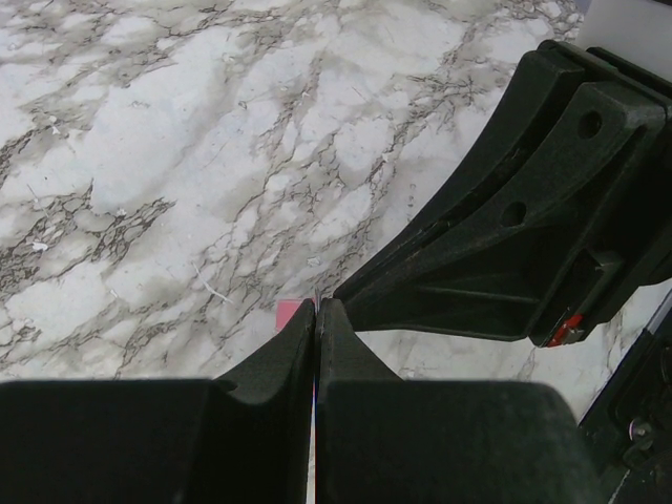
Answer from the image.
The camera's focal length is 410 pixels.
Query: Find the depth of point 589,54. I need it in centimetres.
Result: 13.8 centimetres.
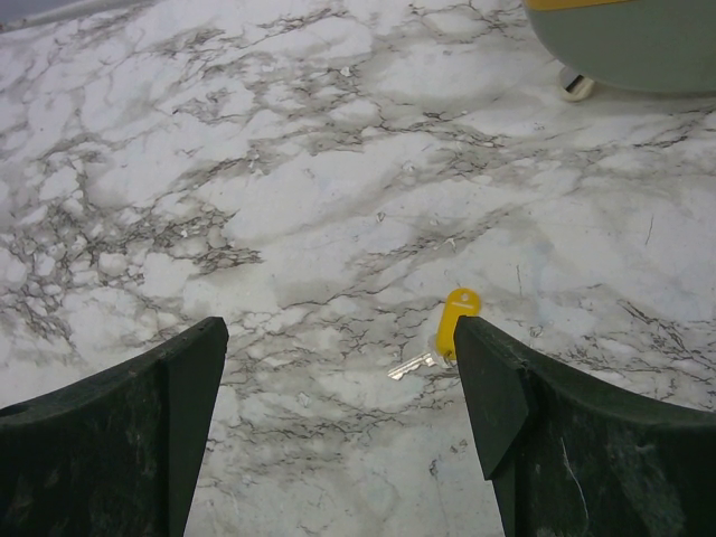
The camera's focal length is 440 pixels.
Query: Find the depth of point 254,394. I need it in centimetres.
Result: 32.5 centimetres.
